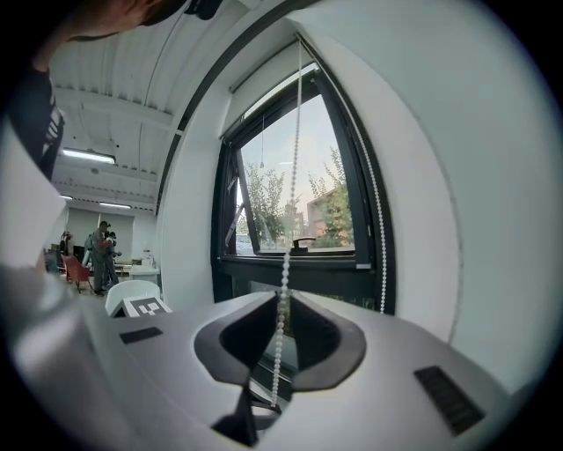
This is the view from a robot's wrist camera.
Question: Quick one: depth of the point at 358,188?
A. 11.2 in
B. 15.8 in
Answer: A. 11.2 in

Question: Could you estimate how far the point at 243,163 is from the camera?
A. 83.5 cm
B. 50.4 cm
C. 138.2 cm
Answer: A. 83.5 cm

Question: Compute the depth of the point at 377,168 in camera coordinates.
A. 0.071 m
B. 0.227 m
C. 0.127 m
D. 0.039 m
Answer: B. 0.227 m

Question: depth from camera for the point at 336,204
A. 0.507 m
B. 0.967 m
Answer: A. 0.507 m

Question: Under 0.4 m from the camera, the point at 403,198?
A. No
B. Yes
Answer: B. Yes

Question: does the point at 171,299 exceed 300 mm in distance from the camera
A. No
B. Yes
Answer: B. Yes

